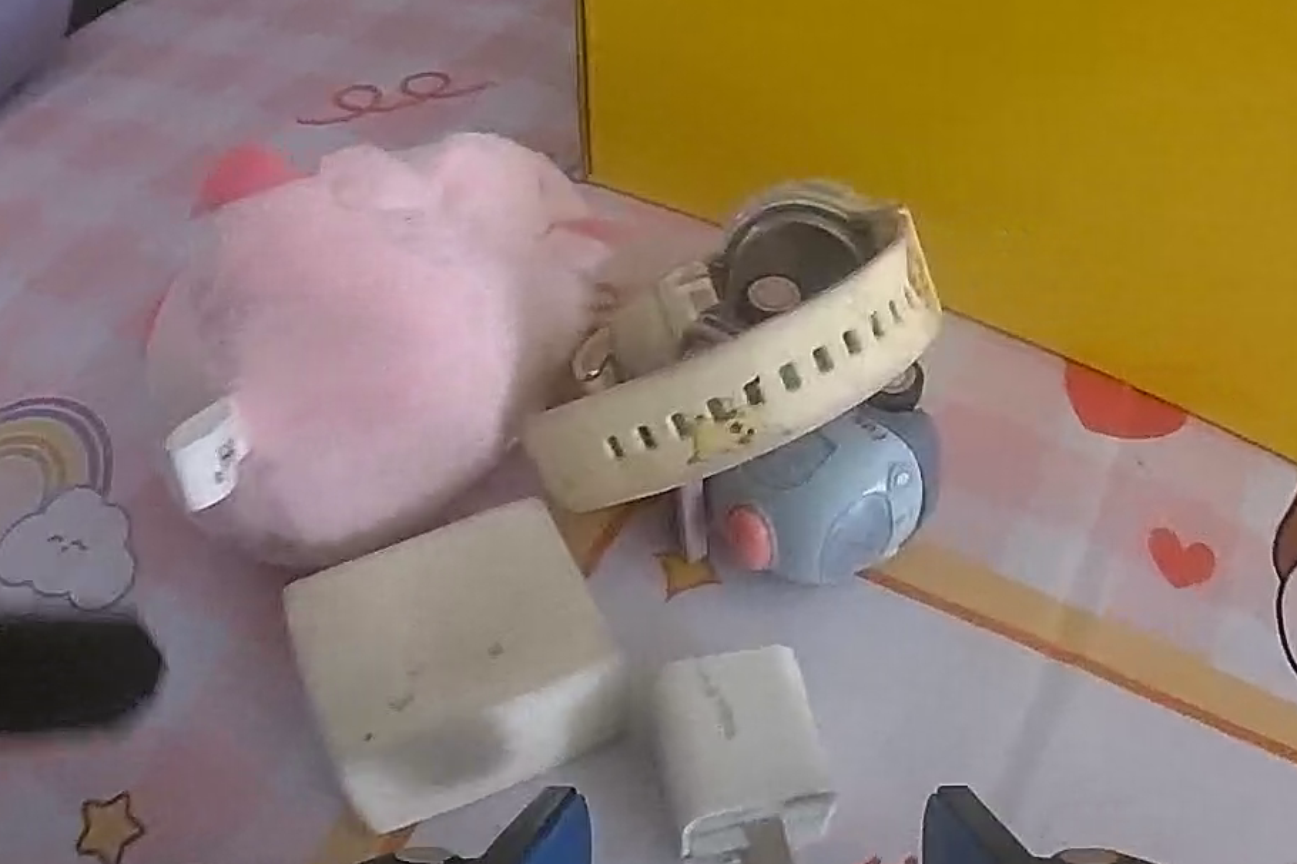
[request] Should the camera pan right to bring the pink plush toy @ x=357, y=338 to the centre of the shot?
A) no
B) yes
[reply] A)
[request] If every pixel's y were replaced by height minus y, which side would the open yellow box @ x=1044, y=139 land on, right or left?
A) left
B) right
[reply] B)
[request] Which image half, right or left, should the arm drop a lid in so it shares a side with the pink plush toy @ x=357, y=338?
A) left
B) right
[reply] A)
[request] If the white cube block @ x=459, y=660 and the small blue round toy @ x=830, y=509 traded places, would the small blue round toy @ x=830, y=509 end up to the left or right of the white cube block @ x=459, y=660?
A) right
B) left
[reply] B)
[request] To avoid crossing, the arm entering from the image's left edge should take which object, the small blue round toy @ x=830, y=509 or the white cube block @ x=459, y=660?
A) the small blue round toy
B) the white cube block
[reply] B)
